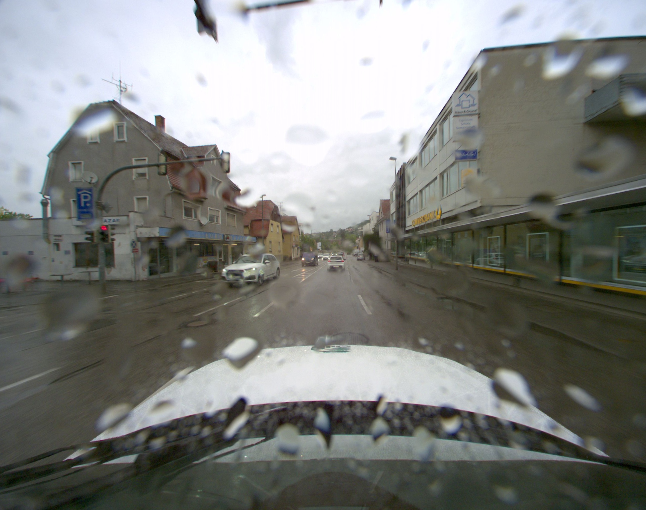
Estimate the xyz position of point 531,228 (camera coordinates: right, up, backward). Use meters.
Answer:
(8.22, 1.00, -9.72)

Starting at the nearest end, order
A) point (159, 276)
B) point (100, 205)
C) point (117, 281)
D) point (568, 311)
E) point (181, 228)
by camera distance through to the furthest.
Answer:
point (568, 311)
point (100, 205)
point (117, 281)
point (159, 276)
point (181, 228)

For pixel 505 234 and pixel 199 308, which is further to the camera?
pixel 505 234

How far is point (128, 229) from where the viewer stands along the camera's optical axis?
15072mm

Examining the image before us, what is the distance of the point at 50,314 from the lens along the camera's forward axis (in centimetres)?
720

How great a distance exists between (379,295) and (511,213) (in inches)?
203

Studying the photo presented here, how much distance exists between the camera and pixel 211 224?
2316 cm

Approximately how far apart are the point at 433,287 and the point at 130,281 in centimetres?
1750

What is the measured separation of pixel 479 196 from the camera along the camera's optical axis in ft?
37.5

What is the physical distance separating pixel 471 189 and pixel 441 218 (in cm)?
258

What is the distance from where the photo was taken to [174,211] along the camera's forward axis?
60.3 ft

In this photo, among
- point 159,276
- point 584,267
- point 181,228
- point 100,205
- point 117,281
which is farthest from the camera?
point 181,228

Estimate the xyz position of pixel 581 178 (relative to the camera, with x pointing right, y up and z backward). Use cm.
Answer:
(1135, 330, -1078)

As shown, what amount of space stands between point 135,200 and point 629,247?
2522cm

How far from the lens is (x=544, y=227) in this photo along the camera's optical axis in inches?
359

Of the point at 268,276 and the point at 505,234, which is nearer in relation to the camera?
the point at 505,234

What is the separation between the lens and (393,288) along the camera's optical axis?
11.0 m

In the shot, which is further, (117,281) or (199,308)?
(117,281)

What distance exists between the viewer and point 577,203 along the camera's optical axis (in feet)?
19.0

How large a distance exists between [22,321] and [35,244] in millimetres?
14653

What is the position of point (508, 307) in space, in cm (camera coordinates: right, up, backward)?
(487, -143, -652)

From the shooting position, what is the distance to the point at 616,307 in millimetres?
5896

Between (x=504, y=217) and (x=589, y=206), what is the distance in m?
2.66
